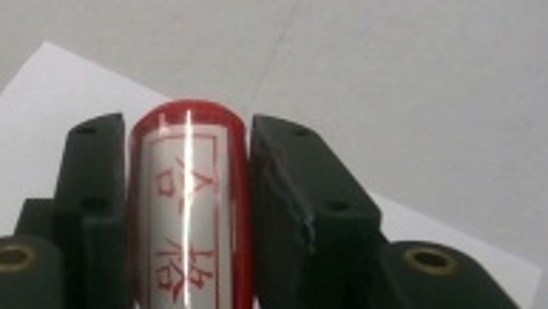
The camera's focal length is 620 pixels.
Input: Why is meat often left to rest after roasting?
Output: Resting lets the juices settle back through the meat so it stays moist when cut.
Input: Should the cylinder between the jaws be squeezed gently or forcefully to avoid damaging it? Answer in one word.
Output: Gently
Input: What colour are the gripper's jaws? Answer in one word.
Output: Black
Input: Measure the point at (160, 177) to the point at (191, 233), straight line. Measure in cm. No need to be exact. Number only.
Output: 1
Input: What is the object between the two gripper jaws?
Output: It is a small cylinder with a printed label on its side.
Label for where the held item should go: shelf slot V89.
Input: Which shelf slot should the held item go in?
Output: The held item should go in shelf slot V89.
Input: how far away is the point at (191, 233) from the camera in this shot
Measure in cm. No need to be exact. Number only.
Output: 10
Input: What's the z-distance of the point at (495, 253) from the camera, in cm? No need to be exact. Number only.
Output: 17
